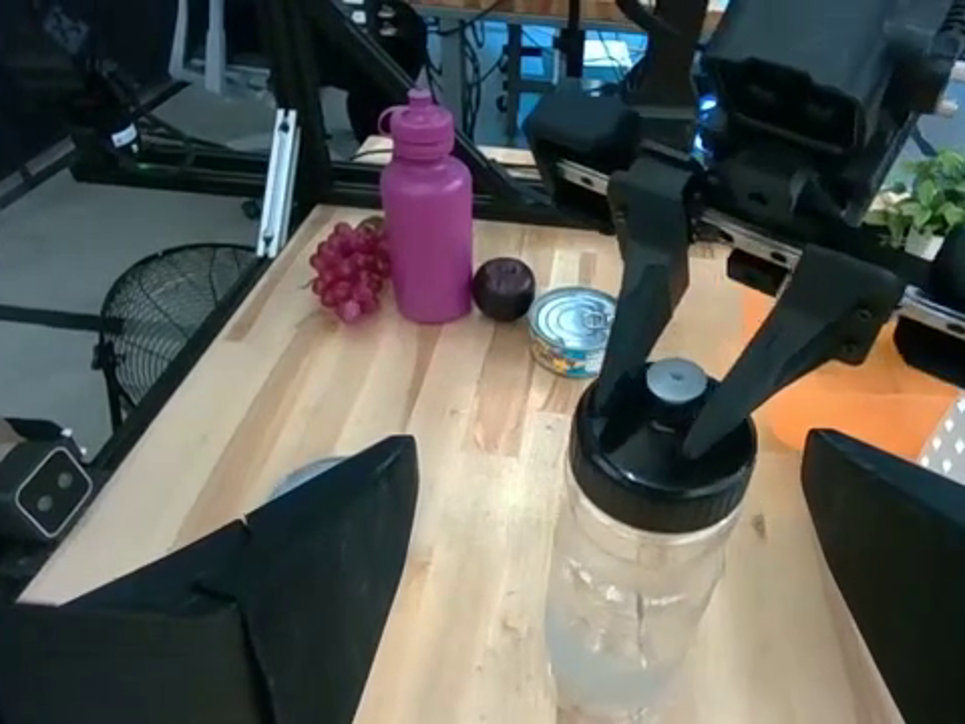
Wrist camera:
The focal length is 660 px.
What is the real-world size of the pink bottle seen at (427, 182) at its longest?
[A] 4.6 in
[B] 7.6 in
[B] 7.6 in
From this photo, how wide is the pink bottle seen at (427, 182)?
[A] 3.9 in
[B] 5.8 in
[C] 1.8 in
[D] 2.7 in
[D] 2.7 in
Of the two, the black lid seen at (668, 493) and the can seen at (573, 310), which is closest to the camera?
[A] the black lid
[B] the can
[A] the black lid
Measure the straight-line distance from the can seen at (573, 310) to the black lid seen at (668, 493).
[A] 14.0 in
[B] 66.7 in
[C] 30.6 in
[A] 14.0 in
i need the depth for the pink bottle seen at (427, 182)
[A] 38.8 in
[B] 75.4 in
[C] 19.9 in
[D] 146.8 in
[C] 19.9 in
